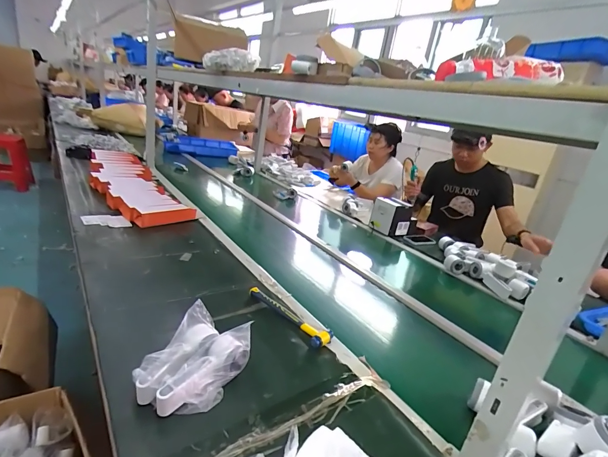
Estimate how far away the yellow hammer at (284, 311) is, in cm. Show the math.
Edges: (249, 294), (330, 342)
True size across the line of sight ~ 22.1 cm
Size in the image = sqrt((330 - 249)**2 + (342 - 294)**2) = 94 px
Focal length ~ 330 px
Depth = focal length * true size / size in the image = 330 * 22.1 / 94 = 77.6 cm
